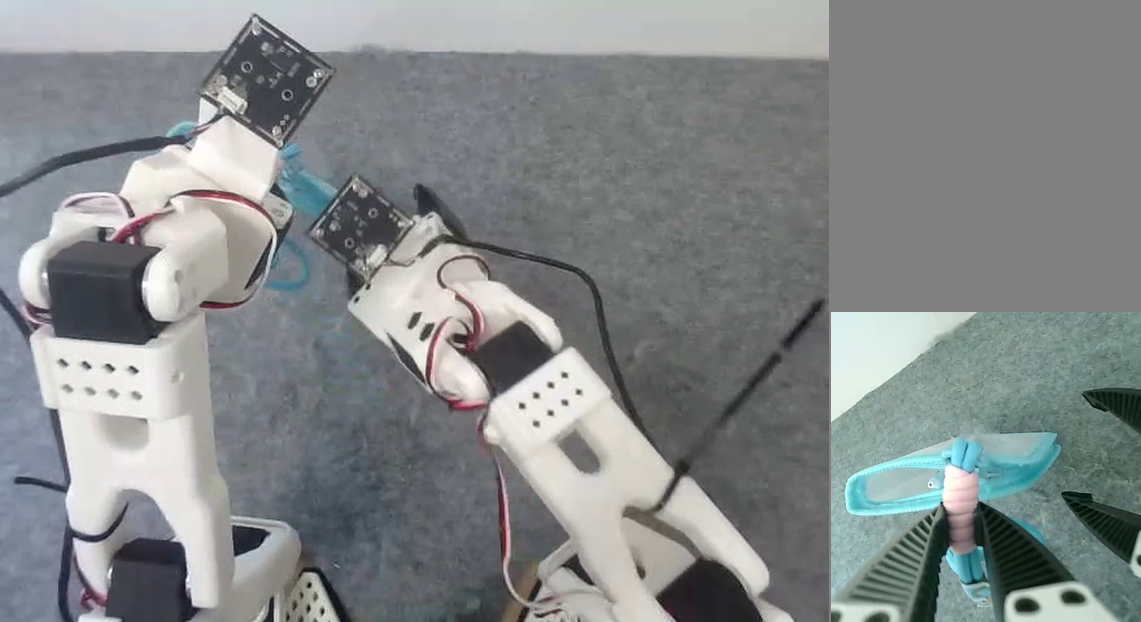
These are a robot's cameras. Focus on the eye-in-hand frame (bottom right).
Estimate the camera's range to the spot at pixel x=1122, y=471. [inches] 12.2 inches
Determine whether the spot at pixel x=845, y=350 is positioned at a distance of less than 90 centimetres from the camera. Yes
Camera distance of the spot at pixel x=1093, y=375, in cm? 34.3 centimetres
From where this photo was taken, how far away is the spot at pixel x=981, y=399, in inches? 15.1 inches
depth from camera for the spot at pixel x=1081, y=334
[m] 0.360 metres
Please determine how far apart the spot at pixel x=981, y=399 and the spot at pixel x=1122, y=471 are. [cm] 19.0 centimetres
